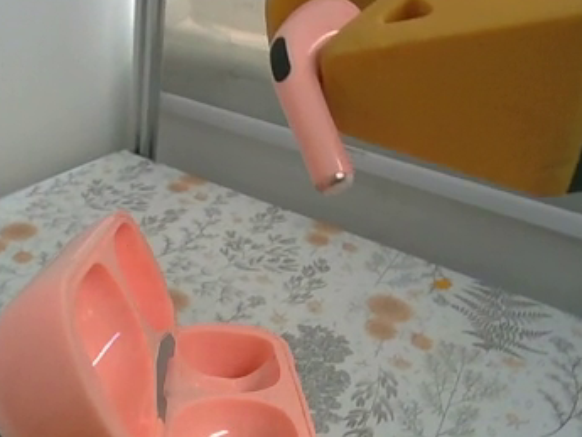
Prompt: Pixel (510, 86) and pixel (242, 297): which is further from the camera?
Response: pixel (242, 297)

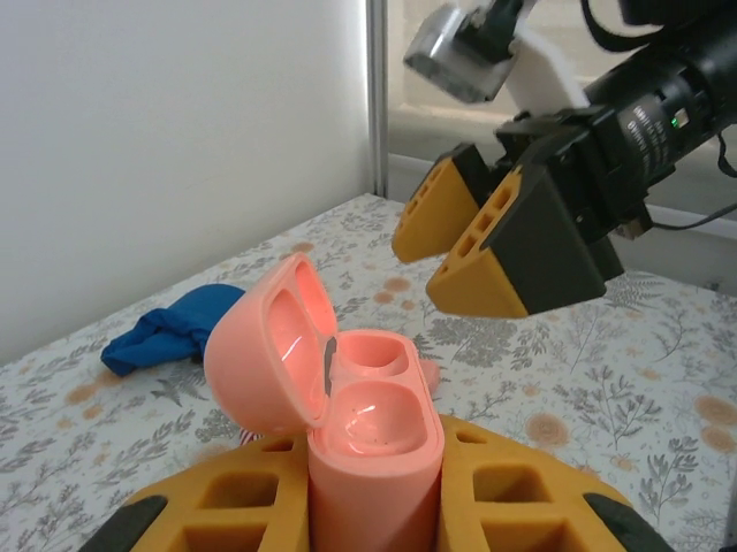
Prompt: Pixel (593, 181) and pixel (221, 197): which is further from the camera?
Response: pixel (221, 197)

